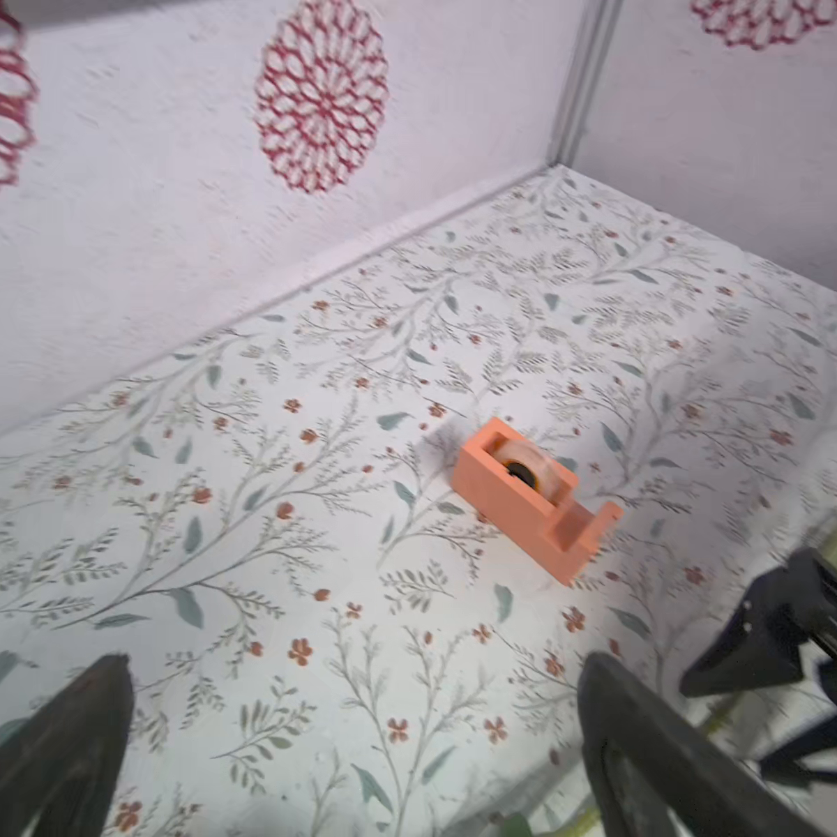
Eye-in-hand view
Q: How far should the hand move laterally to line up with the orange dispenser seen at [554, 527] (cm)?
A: 13.8 centimetres to the right.
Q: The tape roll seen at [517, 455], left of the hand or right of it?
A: Right.
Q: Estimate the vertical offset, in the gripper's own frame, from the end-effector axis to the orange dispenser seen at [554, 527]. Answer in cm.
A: 13.7 centimetres down.
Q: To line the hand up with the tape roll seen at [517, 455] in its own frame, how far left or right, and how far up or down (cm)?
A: 11.3 centimetres to the right; 9.6 centimetres down.
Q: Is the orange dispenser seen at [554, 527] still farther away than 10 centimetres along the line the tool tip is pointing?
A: Yes.
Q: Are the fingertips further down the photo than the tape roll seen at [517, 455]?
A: Yes.
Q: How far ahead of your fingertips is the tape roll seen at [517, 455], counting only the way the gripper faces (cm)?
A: Approximately 23.8 centimetres.
